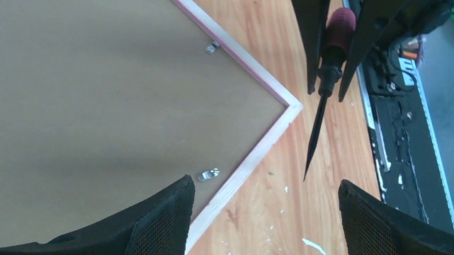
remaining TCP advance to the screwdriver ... 4.6 in
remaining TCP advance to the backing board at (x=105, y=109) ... 5.0 in
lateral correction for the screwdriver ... Right
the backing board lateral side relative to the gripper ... Left
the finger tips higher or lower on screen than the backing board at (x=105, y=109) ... Lower
